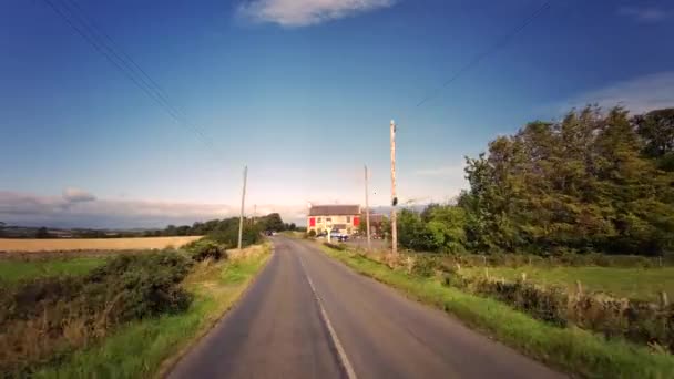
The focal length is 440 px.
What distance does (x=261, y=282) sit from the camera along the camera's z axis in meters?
25.3

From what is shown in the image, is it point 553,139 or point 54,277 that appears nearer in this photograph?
point 54,277

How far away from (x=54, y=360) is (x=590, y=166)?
166ft

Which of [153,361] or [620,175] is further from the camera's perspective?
[620,175]

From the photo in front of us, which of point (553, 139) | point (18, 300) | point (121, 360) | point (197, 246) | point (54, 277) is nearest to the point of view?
point (121, 360)

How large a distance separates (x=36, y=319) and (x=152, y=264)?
824 centimetres

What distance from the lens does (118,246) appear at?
242 ft

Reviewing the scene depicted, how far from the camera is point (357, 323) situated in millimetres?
12570

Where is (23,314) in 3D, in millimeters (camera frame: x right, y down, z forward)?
(-7839, 3122, 10898)

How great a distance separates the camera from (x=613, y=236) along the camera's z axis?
43219 mm

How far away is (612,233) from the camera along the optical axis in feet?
139

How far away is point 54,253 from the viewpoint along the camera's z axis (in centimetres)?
5784

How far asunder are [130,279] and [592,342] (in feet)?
40.9

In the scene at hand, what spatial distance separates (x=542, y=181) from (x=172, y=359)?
46.3m

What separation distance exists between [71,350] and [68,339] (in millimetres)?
893

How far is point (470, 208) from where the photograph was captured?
51531 millimetres

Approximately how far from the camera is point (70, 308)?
11.3 m

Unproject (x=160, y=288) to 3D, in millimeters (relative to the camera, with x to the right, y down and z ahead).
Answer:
(-5600, 3142, 13789)

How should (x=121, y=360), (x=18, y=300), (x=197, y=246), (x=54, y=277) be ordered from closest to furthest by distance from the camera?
1. (x=121, y=360)
2. (x=18, y=300)
3. (x=54, y=277)
4. (x=197, y=246)

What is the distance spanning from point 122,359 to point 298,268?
86.6ft

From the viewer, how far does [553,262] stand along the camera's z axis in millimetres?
40344

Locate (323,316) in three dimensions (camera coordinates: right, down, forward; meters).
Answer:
(-0.44, 4.02, 13.80)
